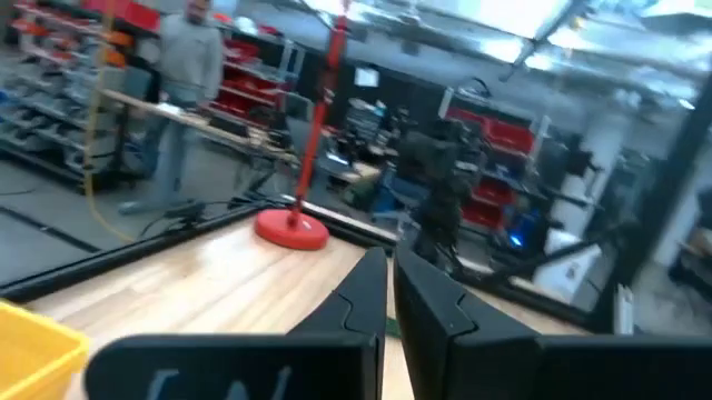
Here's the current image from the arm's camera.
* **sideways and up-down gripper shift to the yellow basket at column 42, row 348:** left by 0.222 meters and down by 0.118 meters
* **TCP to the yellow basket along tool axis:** 0.094 meters
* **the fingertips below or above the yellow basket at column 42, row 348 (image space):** above
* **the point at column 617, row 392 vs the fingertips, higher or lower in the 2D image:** lower
